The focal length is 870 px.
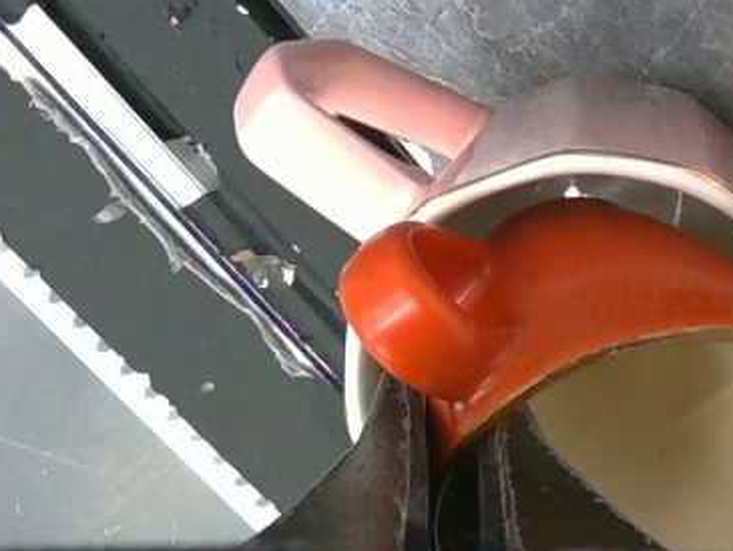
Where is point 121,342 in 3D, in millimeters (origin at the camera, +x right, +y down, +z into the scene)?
(-79, 22, 294)

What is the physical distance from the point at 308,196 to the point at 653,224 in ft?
0.188

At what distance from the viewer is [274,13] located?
0.792 feet

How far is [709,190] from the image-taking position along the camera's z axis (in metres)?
0.117

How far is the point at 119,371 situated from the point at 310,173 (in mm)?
176

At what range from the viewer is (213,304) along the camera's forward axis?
0.279 m

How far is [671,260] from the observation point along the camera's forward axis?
0.119 m

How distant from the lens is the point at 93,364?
30.1cm

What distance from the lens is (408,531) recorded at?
81 mm

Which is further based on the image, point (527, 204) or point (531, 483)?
point (527, 204)

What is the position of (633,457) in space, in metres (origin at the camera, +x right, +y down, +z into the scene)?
(0.047, 0.032, 0.148)

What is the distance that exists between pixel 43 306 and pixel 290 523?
23.5 centimetres

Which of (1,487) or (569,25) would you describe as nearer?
(569,25)

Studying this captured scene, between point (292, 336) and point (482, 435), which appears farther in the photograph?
point (292, 336)

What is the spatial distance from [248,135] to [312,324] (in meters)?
0.131

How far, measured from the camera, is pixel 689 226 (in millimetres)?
133

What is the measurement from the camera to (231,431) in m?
0.297

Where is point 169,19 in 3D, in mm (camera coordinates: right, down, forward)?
(-53, -71, 249)

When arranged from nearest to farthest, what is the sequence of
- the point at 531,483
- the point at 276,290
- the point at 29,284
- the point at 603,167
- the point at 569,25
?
1. the point at 531,483
2. the point at 603,167
3. the point at 569,25
4. the point at 276,290
5. the point at 29,284

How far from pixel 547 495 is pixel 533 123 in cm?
8.6

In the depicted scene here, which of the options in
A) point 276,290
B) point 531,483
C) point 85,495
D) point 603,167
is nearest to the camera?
point 531,483

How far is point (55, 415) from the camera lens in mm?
314

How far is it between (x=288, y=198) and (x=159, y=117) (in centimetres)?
4.3
